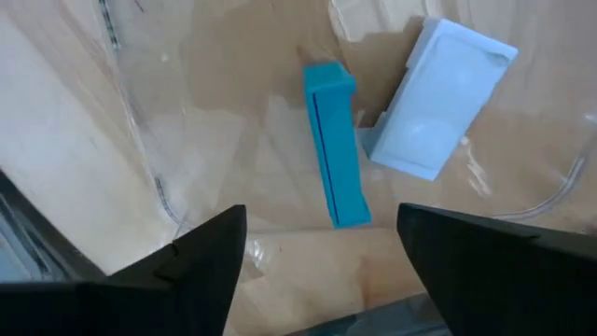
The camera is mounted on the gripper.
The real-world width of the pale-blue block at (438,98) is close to 34 mm.
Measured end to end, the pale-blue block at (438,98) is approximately 62 mm.
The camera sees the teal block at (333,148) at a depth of 111 mm.
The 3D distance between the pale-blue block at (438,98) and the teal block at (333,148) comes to 51 mm.
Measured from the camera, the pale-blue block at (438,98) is 123 mm away.
